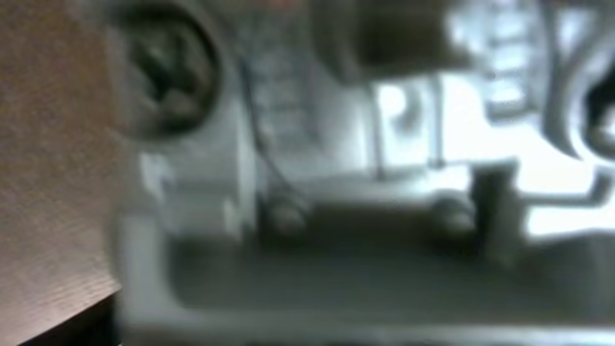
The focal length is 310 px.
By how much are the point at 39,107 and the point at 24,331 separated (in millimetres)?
84

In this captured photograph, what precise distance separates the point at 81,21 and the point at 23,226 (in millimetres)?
66

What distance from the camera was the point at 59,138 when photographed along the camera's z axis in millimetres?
87

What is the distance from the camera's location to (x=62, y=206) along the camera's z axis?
0.09 metres

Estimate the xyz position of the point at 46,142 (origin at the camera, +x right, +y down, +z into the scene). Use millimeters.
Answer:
(-73, -8, 87)

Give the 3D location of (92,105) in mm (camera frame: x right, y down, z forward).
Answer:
(-57, -18, 84)

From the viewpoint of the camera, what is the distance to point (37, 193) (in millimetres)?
93

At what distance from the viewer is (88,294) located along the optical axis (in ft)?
0.35

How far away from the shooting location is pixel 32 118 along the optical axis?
85 mm

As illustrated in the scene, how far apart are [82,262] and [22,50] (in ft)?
0.21

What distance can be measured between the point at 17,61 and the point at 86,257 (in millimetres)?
60

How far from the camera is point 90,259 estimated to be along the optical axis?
0.331 feet

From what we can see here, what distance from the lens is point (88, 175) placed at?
91mm

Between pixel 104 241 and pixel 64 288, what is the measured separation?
0.084 feet

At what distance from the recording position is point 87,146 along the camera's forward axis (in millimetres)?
88

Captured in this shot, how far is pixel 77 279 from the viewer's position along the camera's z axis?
0.339 feet

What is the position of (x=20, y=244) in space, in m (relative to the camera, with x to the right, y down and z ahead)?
(-0.091, 0.023, 0.099)
